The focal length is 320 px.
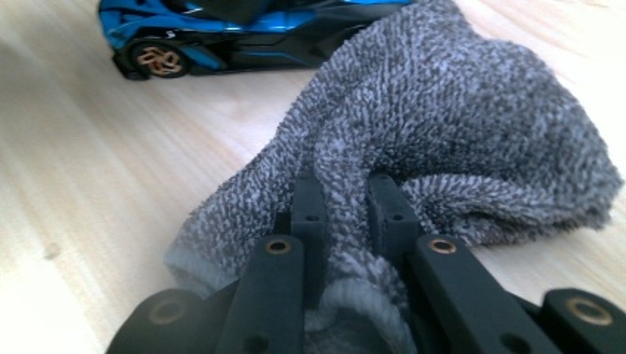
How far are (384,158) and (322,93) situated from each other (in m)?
0.03

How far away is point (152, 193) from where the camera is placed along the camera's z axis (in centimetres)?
12.8

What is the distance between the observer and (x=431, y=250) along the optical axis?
6.8 centimetres

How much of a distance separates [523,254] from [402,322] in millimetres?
76

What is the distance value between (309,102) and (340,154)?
0.81 inches

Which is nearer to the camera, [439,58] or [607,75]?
[439,58]

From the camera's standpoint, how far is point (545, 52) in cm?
14.9

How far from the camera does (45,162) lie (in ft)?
0.44

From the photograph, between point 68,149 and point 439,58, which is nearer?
point 439,58

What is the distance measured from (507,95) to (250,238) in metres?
0.08

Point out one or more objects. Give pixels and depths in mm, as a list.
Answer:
- grey terry cloth (443, 126): 80 mm

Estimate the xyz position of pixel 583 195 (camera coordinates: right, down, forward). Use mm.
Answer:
(66, 5, 77)

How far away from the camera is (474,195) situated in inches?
3.19

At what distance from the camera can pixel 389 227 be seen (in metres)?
0.07

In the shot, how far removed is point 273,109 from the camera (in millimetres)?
140

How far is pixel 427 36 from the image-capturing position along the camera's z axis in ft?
0.28

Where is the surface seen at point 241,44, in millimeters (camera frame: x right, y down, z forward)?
(-30, -55, 133)
